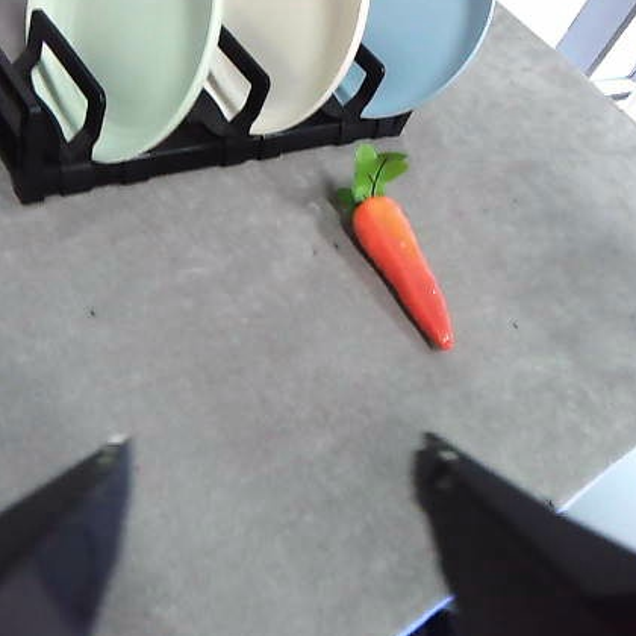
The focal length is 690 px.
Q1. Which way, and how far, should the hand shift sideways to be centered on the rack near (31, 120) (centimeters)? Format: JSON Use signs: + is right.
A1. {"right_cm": -15.4}

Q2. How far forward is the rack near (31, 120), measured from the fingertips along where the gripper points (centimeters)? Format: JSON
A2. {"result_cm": 33.5}

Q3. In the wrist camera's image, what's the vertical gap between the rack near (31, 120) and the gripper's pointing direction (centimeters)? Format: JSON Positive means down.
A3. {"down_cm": -3.7}

